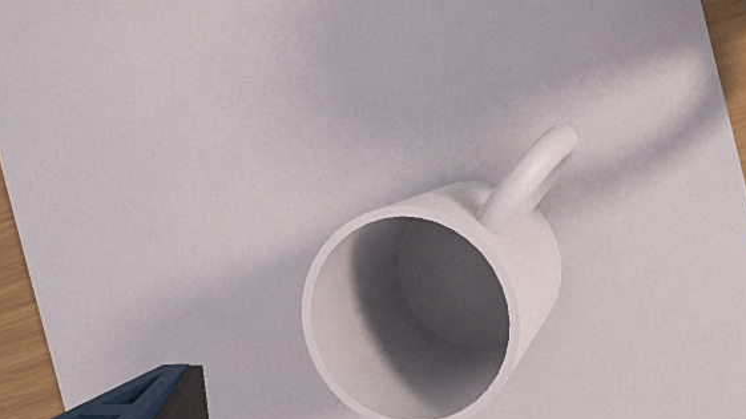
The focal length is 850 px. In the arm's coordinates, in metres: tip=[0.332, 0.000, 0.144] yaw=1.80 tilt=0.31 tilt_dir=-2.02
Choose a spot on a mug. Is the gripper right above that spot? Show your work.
Mug: at (436, 295)
Where the gripper would land: (589, 234)
Offset right in the picture ~ -0.059 m
Offset up in the picture ~ -0.024 m
Picture right, in the arm's axes = (cos(yaw), sin(yaw)) = (cos(1.80), sin(1.80)) = (-0.227, 0.974)
Picture up, in the arm's axes = (-sin(yaw), cos(yaw)) = (-0.974, -0.227)
Move = offset right * picture right + offset up * picture up = -0.059 * (-0.227, 0.974) + (-0.024) * (-0.974, -0.227) = (0.037, -0.052) m
Target = tip + move = (0.332, 0.000) + (0.037, -0.052) = (0.369, -0.052) m
Length of the move = sqrt(0.037**2 + (-0.052)**2) = 0.064 m
Lined up (within 0.02 m)? 0.064 >= 0.02, so no
